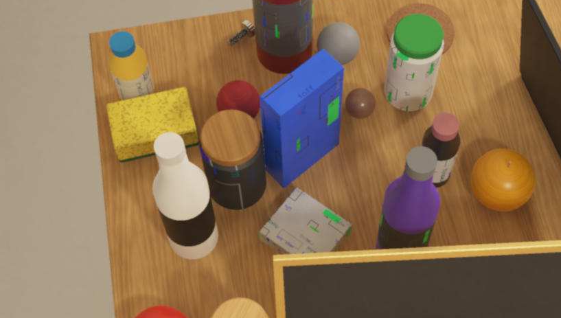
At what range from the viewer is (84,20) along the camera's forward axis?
2089 mm

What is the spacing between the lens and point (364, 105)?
116.7 centimetres

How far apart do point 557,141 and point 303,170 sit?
31.7cm

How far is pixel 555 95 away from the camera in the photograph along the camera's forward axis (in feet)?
3.533

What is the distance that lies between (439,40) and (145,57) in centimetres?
35.9

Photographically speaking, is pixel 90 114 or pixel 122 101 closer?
pixel 122 101

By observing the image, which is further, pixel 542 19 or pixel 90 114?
pixel 90 114

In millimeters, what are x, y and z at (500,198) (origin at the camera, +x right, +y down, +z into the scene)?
(259, 46, 1084)

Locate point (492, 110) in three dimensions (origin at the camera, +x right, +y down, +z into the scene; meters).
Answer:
(0.275, -0.062, 1.199)

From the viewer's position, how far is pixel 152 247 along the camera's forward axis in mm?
1122

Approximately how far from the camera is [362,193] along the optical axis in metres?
1.149

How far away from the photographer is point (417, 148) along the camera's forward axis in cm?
91.5

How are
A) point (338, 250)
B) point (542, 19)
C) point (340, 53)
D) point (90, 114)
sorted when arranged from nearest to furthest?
1. point (542, 19)
2. point (338, 250)
3. point (340, 53)
4. point (90, 114)

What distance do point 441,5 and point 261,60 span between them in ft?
0.872

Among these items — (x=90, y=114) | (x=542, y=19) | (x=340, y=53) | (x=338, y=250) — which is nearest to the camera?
(x=542, y=19)

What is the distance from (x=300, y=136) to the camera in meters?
1.074

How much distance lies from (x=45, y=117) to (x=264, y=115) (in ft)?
3.455

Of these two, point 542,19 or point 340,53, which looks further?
point 340,53

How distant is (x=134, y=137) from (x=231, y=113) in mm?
157

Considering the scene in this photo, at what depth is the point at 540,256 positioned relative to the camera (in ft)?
2.988

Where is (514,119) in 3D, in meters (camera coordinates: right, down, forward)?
(0.302, -0.051, 1.193)

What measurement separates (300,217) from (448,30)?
13.81 inches

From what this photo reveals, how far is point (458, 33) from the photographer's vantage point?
4.126 feet
